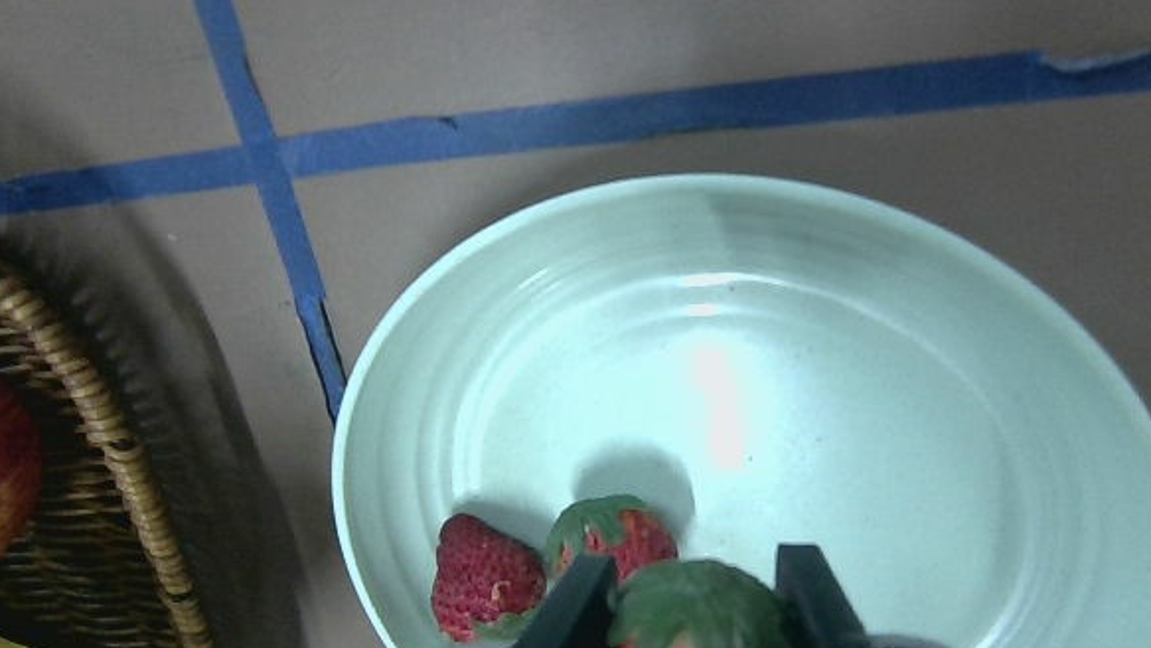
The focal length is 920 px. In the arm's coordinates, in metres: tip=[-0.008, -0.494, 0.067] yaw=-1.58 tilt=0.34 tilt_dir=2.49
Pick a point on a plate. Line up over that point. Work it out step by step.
Plate: at (788, 362)
Where the gripper would land: (692, 595)
Error right in the picture ≈ 0.011 m
Error up in the picture ≈ 0.013 m
Picture right, in the arm's axes = (cos(yaw), sin(yaw)) = (cos(-1.58), sin(-1.58)) = (-0.009, -1.000)
Picture up, in the arm's axes = (-sin(yaw), cos(yaw)) = (1.000, -0.009)
Move = error right × picture right + error up × picture up = 0.011 × (-0.009, -1.000) + 0.013 × (1.000, -0.009) = (0.013, -0.011) m
Target = tip + move = (-0.008, -0.494) + (0.013, -0.011) = (0.005, -0.505) m
Distance to move = √(0.013² + (-0.011)²) = 0.017 m
Lined up already (within 0.02 m)? 0.017 < 0.02, so yes
